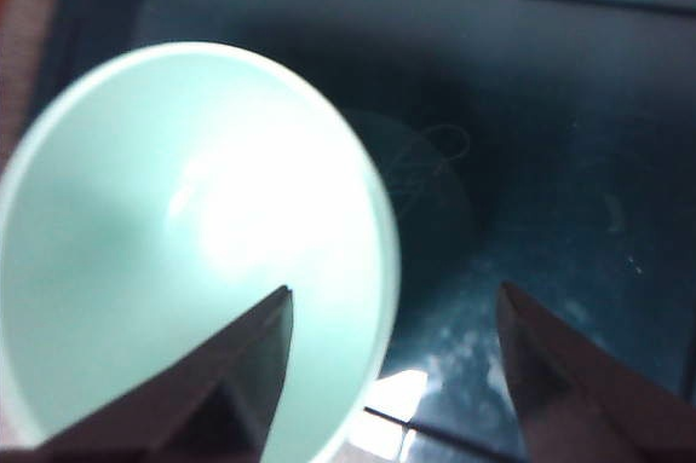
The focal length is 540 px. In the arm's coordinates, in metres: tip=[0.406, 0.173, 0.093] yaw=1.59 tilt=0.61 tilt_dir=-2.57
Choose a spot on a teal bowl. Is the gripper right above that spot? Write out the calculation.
Teal bowl: at (190, 181)
Spot straight below the gripper: (398, 301)
Gap right in the picture ≈ -0.090 m
Gap up in the picture ≈ 0.035 m
Picture right, in the arm's axes = (cos(yaw), sin(yaw)) = (cos(1.59), sin(1.59)) = (-0.019, 1.000)
Picture up, in the arm's axes = (-sin(yaw), cos(yaw)) = (-1.000, -0.019)
Move = gap right × picture right + gap up × picture up = -0.090 × (-0.019, 1.000) + 0.035 × (-1.000, -0.019) = (-0.033, -0.091) m
New position = tip + move = (0.406, 0.173) + (-0.033, -0.091) = (0.373, 0.082) m
Distance to move = √((-0.033)² + (-0.091)²) = 0.097 m
Lined up (within 0.02 m)? 0.097 ≥ 0.02, so no
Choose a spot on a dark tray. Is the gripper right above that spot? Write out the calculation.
Dark tray: at (561, 121)
Spot straight below the gripper: (398, 301)
Gap right in the picture ≈ 0.034 m
Gap up in the picture ≈ 0.052 m
Picture right, in the arm's axes = (cos(yaw), sin(yaw)) = (cos(1.59), sin(1.59)) = (-0.019, 1.000)
Picture up, in the arm's axes = (-sin(yaw), cos(yaw)) = (-1.000, -0.019)
Move = gap right × picture right + gap up × picture up = 0.034 × (-0.019, 1.000) + 0.052 × (-1.000, -0.019) = (-0.053, 0.033) m
New position = tip + move = (0.406, 0.173) + (-0.053, 0.033) = (0.353, 0.206) m
Distance to move = √((-0.053)² + 0.033²) = 0.062 m
Lined up (within 0.02 m)? 0.062 ≥ 0.02, so no
